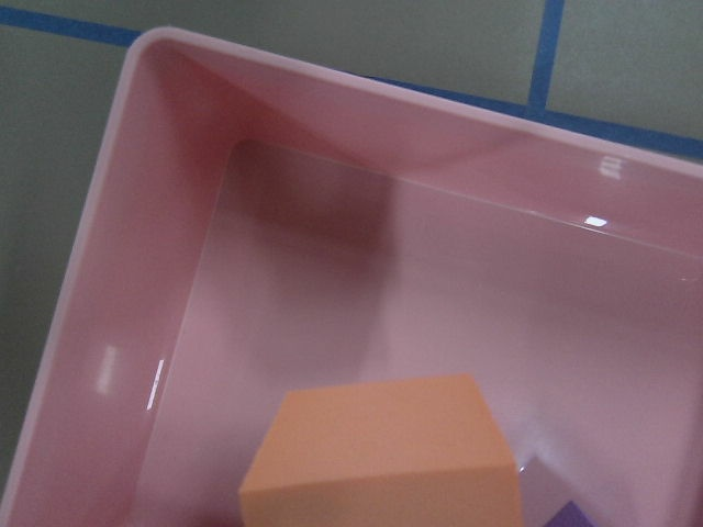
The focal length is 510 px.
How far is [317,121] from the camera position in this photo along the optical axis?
0.722ft

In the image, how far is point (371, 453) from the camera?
0.117 m

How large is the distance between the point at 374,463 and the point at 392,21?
0.242 m

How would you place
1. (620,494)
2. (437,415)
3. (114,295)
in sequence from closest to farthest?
(437,415), (114,295), (620,494)

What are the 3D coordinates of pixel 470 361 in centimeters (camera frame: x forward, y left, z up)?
(27.2, -6.4, -5.1)

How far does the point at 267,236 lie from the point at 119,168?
0.340ft

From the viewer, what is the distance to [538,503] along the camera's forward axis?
10.60 inches

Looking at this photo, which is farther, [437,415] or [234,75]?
[234,75]

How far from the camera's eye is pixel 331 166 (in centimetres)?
27.6

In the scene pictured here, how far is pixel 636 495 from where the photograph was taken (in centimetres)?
26.7

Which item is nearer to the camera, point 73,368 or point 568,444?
point 73,368

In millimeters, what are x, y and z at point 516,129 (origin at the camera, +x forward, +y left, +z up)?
(170, -55, 46)

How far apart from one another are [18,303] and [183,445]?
0.403 feet

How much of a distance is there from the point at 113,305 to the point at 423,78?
0.192 meters

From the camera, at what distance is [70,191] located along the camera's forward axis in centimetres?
28.4

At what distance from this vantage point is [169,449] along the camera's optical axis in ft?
0.918

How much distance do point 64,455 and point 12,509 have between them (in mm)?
26

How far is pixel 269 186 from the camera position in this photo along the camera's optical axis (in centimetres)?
27.7

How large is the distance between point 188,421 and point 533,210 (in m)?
0.218

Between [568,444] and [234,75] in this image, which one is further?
[568,444]

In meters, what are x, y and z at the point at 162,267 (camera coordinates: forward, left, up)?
(0.239, 0.089, -0.001)

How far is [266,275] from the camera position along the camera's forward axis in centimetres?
27.8

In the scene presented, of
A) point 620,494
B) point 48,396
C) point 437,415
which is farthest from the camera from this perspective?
point 620,494
